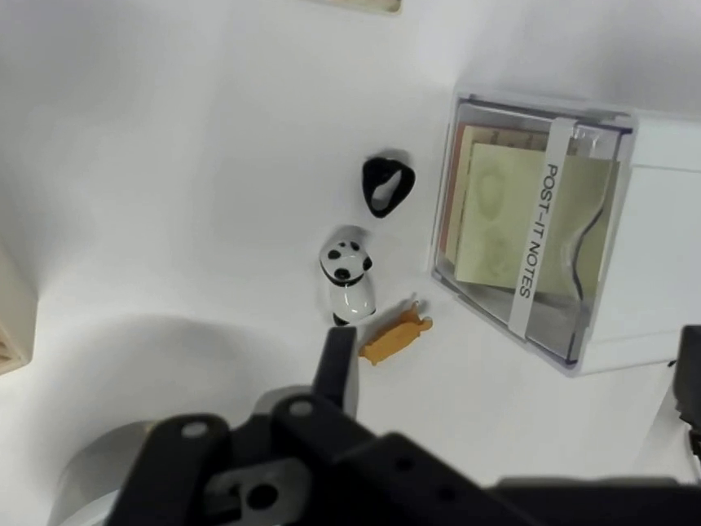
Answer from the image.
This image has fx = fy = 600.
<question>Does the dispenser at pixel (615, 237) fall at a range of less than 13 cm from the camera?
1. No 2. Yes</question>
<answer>1</answer>
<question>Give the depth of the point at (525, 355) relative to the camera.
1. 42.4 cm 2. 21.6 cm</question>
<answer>1</answer>
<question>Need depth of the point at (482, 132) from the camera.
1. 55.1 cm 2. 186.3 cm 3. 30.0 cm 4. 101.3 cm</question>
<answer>3</answer>
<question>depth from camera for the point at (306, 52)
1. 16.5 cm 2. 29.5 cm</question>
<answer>2</answer>
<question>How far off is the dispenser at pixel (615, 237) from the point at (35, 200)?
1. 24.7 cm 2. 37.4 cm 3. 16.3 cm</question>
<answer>1</answer>
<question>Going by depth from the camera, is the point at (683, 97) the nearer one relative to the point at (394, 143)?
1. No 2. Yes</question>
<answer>1</answer>
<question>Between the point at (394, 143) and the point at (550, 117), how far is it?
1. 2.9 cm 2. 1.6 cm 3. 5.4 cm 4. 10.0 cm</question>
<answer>4</answer>
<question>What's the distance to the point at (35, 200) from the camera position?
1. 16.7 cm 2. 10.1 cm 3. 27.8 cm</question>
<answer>3</answer>
